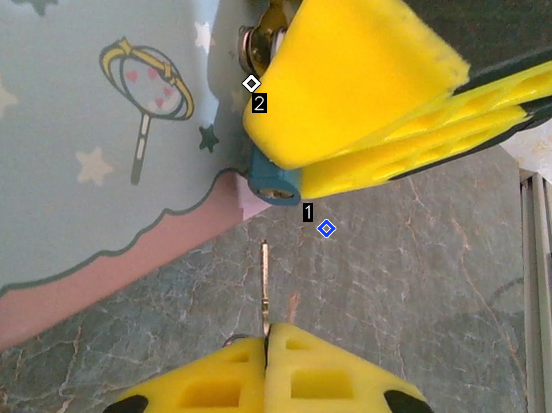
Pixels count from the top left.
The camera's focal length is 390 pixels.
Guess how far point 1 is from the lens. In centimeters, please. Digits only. 27.9
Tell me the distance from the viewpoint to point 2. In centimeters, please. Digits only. 9.6
